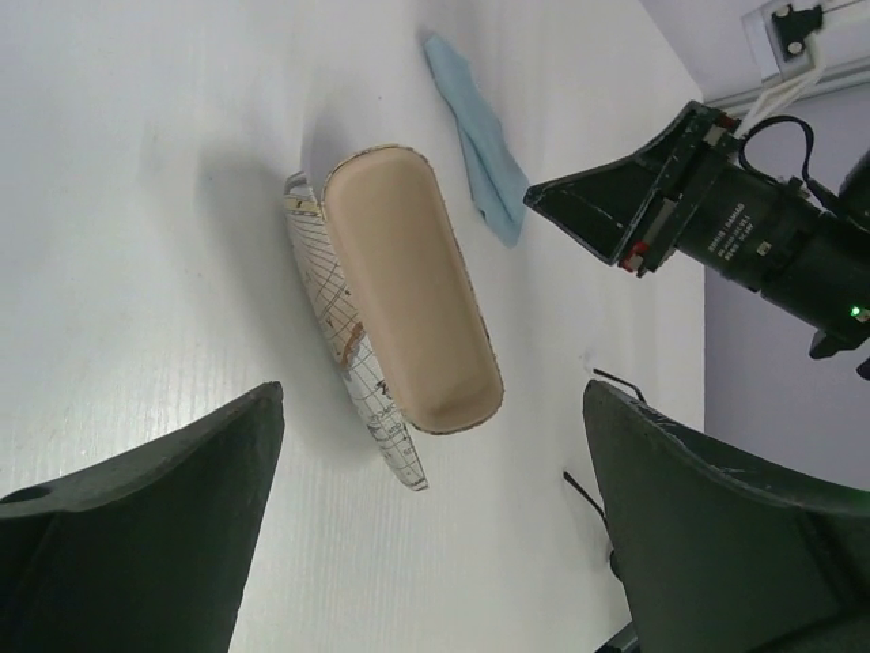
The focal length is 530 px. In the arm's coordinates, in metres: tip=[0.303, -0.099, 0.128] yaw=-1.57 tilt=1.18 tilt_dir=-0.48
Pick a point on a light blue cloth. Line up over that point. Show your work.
Light blue cloth: pixel (496, 180)
Where the gripper would land: (231, 381)
Offset right in the picture ≈ 0.193 m
Offset up in the picture ≈ 0.140 m
Picture right, in the arm's axes = (cos(yaw), sin(yaw)) = (cos(-1.57), sin(-1.57)) = (0.001, -1.000)
Picture up, in the arm's axes = (-sin(yaw), cos(yaw)) = (1.000, 0.001)
Move = offset right × picture right + offset up × picture up = 0.193 × (0.001, -1.000) + 0.140 × (1.000, 0.001) = (0.140, -0.193) m
Target = tip + move = (0.303, -0.099) + (0.140, -0.193) = (0.443, -0.292) m
Length of the move = √(0.140² + (-0.193)²) = 0.238 m
Lined up already (within 0.02 m)? 0.238 ≥ 0.02, so no
